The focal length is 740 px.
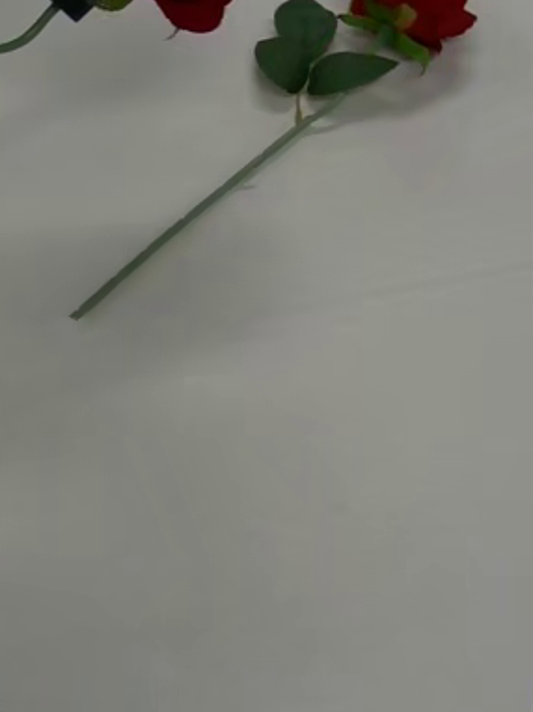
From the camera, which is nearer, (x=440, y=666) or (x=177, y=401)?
(x=440, y=666)

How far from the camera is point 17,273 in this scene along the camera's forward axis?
0.448 m

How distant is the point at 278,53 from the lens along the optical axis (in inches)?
18.88

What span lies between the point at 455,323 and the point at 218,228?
15.2 centimetres

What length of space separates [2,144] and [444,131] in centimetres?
29.7

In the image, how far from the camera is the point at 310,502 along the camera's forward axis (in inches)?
15.34

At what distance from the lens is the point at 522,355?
1.364 ft

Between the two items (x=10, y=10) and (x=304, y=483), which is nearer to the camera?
(x=304, y=483)

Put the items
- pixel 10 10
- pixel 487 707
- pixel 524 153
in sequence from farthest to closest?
pixel 10 10 > pixel 524 153 > pixel 487 707

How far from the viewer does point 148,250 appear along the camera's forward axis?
1.474 feet

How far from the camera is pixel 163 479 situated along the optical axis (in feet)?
1.300

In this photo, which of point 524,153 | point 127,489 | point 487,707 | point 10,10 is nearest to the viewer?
point 487,707

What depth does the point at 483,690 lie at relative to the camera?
355 mm

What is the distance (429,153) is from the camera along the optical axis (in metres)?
0.468

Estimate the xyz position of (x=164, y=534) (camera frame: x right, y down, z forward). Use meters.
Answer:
(-0.054, 0.093, 0.386)

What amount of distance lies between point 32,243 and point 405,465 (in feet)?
0.866

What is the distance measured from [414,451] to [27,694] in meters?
0.231

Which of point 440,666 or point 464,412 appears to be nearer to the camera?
point 440,666

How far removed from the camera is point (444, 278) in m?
0.435

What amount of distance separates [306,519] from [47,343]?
18.1cm

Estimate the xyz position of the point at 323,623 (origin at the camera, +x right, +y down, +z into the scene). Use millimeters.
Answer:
(27, 130, 367)

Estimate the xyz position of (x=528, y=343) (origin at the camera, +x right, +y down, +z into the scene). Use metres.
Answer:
(0.144, -0.007, 0.418)

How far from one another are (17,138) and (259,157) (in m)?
0.170
